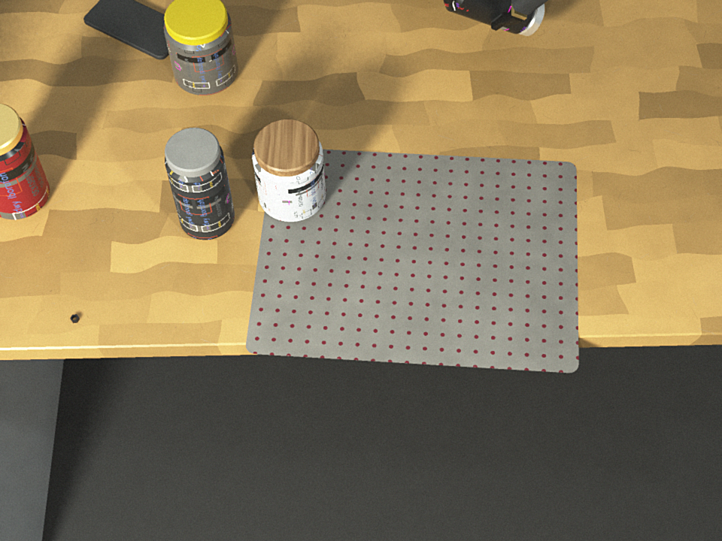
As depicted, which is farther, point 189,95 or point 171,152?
point 189,95

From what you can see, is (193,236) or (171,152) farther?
(193,236)

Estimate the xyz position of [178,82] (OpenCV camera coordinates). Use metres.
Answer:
(-0.249, -0.257, 1.741)

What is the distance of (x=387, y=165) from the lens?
167.8cm

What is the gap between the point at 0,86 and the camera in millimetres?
1762

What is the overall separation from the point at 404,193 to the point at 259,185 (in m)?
0.194

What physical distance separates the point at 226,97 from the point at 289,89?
8.7cm

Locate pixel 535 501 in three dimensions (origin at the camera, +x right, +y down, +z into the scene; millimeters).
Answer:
(327, 433, 2391)

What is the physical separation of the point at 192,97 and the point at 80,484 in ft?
3.235

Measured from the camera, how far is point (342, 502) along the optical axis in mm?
2398

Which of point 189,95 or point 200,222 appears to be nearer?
point 200,222

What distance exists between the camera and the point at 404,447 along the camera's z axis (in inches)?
96.57

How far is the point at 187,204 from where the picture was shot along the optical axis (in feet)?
5.089

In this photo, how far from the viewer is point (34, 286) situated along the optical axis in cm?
159.3

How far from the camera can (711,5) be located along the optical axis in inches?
71.33

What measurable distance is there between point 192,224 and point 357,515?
3.177 ft

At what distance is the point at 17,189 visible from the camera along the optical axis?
1.590m
